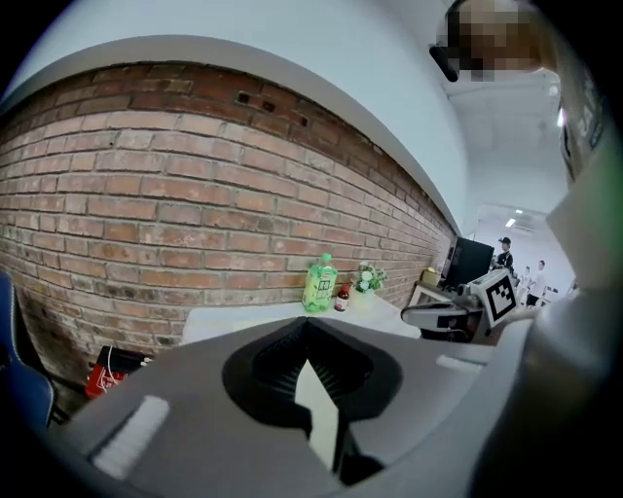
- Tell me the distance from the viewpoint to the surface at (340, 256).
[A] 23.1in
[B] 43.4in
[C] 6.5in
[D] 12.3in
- A
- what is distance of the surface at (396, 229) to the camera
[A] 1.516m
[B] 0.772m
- B
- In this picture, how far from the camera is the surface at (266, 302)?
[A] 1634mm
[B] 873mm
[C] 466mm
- C
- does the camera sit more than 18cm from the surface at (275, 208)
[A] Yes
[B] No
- A
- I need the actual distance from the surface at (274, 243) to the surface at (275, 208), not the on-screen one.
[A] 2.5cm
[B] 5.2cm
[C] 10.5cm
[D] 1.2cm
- C
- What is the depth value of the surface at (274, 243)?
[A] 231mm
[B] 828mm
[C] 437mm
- C
